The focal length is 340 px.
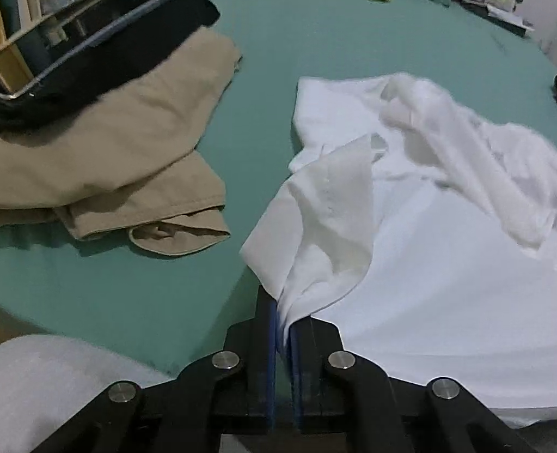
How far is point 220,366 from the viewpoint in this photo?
0.247 feet

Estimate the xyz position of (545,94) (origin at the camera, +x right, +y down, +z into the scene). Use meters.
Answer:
(0.723, -0.343, 0.640)

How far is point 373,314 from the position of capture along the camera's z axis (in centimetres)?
20.1

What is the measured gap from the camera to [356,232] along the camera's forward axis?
0.13 metres

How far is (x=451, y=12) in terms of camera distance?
88.0 cm

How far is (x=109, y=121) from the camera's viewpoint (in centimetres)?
22.5

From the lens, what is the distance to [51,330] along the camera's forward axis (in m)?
0.19

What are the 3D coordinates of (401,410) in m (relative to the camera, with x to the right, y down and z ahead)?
(0.028, 0.042, 0.064)

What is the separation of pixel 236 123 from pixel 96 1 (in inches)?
10.71

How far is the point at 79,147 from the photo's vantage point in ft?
0.68

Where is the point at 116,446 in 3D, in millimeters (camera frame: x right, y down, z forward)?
(-31, 42, 48)

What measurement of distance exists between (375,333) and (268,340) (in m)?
0.13

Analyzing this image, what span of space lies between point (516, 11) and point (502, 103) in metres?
1.80

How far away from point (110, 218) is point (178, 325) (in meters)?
0.09

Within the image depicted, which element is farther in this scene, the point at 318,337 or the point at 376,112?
the point at 376,112

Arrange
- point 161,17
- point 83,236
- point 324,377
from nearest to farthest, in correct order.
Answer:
point 324,377, point 83,236, point 161,17

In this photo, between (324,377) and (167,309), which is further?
(167,309)

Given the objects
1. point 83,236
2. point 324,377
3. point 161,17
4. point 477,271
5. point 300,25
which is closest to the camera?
point 324,377

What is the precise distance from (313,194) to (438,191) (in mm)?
199

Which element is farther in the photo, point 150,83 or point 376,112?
point 376,112

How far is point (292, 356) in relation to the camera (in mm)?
90

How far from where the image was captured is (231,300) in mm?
236

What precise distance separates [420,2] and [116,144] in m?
1.08
